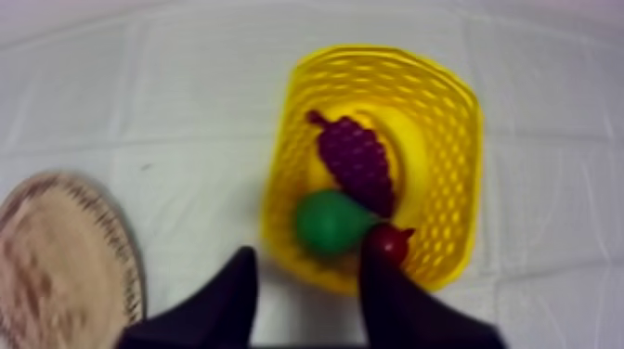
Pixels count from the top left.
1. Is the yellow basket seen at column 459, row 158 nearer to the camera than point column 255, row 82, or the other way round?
the yellow basket seen at column 459, row 158
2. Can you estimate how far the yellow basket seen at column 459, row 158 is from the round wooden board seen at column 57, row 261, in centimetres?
49.1 centimetres
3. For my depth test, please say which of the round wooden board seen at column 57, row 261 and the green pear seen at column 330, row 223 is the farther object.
the round wooden board
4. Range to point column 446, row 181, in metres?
0.347 metres
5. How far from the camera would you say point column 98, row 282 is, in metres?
0.358 metres
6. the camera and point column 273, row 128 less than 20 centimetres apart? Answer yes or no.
no
